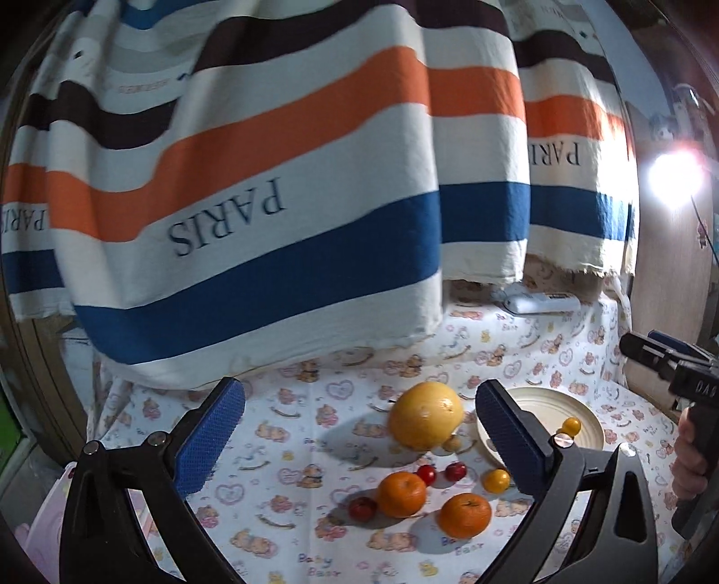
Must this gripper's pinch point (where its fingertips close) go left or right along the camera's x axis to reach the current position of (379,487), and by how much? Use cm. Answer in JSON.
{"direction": "right", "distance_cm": 2.1}

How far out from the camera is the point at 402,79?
172 mm

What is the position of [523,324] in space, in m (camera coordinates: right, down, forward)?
(0.241, 0.036, 0.349)

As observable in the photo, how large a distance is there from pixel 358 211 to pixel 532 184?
0.31 m

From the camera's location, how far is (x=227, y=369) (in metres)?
0.25

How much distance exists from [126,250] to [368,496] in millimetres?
367

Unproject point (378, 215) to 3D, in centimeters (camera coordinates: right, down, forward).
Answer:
(1.6, -6.6, 20.9)

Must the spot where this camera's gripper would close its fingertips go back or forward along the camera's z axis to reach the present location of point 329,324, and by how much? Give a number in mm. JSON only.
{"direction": "forward", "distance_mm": 124}

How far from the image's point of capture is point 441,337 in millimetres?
336

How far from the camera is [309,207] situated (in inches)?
9.22

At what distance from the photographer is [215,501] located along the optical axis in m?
0.21

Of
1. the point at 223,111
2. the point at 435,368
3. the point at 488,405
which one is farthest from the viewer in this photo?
the point at 435,368

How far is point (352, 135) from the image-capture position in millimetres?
206

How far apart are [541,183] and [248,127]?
40.4 centimetres

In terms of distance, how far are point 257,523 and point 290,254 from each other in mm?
272

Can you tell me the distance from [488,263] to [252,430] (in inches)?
14.26

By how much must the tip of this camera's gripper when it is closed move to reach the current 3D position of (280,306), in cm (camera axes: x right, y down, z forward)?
(-7.2, -2.9, 12.1)

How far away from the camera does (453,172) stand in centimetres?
25.8

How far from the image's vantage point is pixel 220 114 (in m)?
0.20

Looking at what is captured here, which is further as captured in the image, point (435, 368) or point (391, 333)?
point (435, 368)

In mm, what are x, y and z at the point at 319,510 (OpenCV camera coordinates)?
(-39, 215, 220)

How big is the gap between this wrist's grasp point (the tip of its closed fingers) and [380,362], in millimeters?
212

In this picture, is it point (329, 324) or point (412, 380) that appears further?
point (412, 380)

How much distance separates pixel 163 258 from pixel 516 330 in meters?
0.45

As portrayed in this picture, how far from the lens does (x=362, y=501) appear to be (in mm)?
214

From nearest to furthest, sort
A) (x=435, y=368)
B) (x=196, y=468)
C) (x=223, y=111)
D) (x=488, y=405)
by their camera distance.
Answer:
1. (x=196, y=468)
2. (x=488, y=405)
3. (x=223, y=111)
4. (x=435, y=368)

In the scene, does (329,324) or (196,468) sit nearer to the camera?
(196,468)
